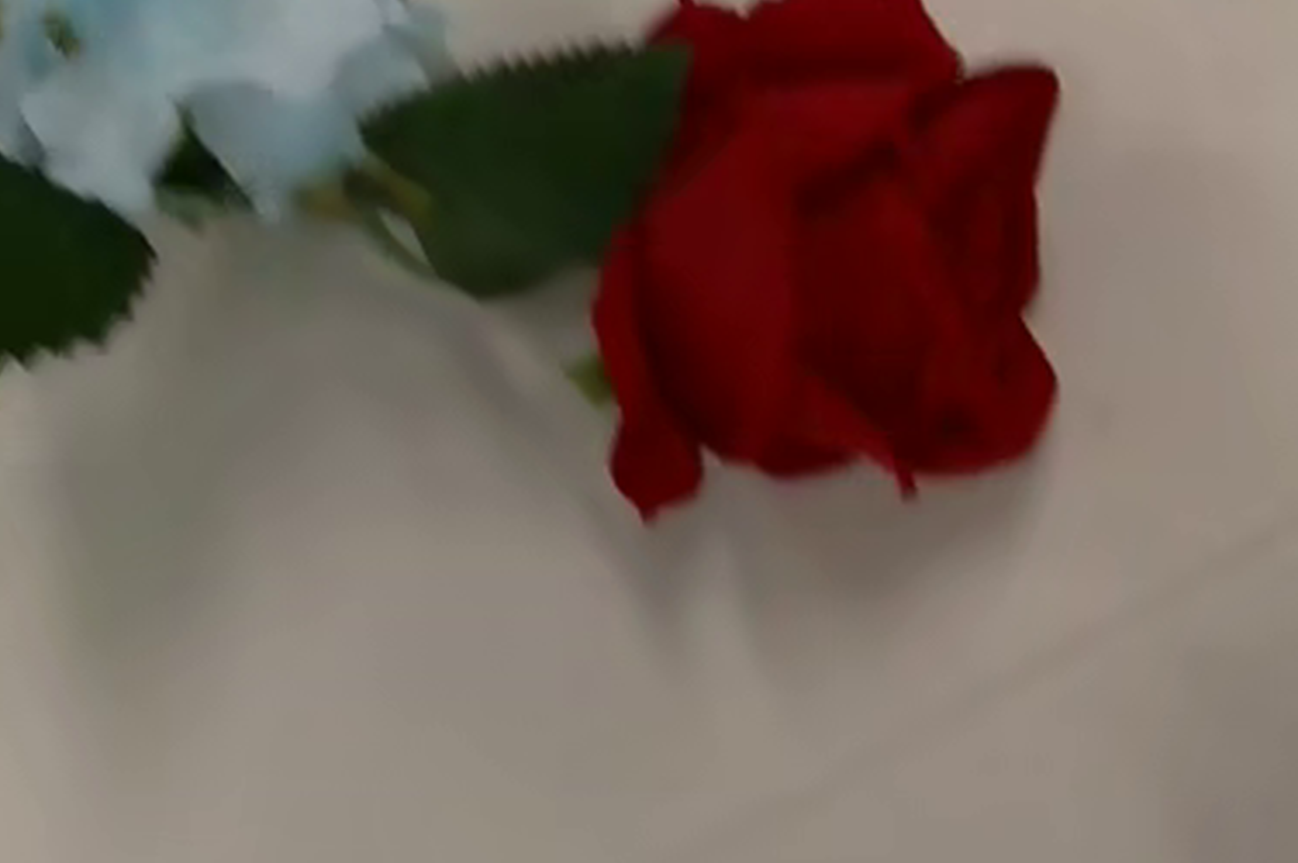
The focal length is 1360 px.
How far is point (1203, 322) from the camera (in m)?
0.220
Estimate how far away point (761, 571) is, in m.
0.243
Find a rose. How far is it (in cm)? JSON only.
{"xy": [830, 229], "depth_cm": 19.1}
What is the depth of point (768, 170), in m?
0.193
